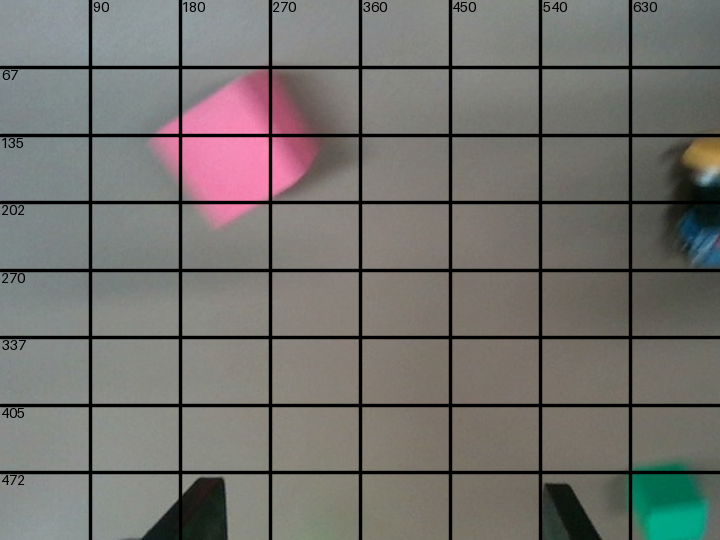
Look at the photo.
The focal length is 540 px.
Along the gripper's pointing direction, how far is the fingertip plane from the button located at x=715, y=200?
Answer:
About 18.4 cm.
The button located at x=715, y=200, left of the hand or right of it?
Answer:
Right, no doubt.
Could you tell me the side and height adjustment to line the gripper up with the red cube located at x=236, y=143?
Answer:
Move 8.7 cm left and 13.9 cm up to align with the red cube located at x=236, y=143.
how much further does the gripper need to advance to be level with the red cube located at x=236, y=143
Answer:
13.2 cm along the approach axis.
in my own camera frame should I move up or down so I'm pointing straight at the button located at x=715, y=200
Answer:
That's a move up.
